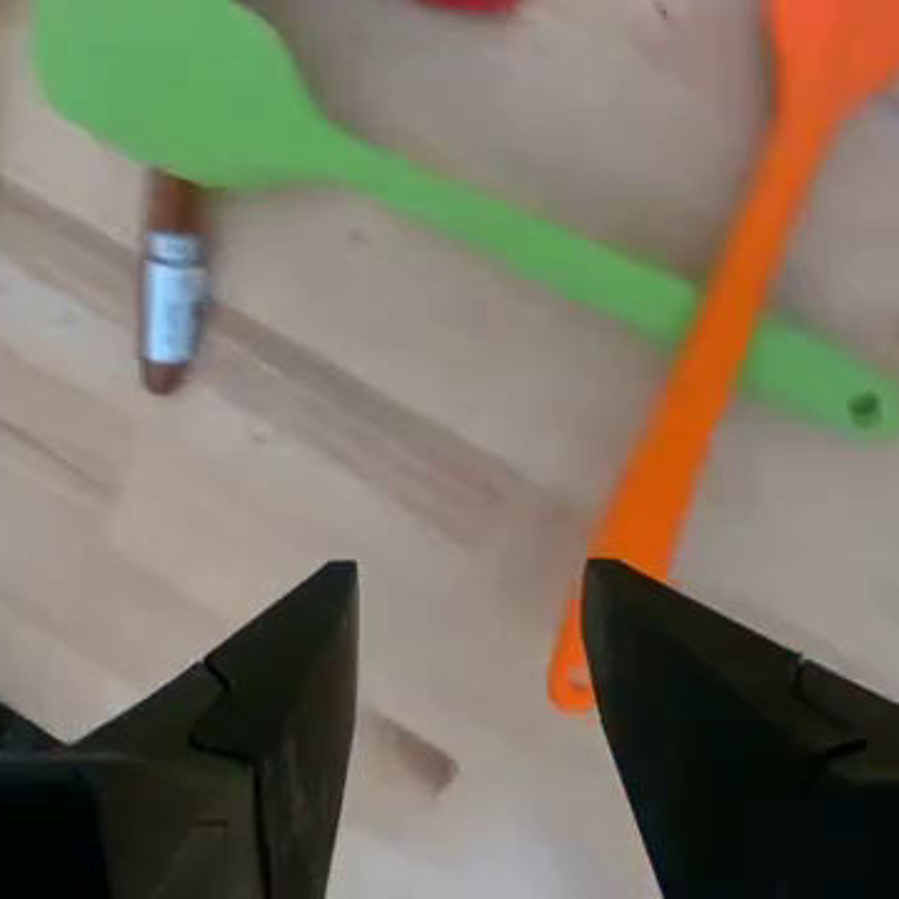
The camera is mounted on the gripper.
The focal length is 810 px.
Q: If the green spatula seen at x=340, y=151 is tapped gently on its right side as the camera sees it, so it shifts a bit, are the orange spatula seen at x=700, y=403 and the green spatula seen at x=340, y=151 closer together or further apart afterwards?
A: further apart
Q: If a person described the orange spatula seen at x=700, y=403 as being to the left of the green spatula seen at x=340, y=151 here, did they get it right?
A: no
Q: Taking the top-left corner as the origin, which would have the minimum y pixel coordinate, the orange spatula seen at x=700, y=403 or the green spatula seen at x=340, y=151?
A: the green spatula
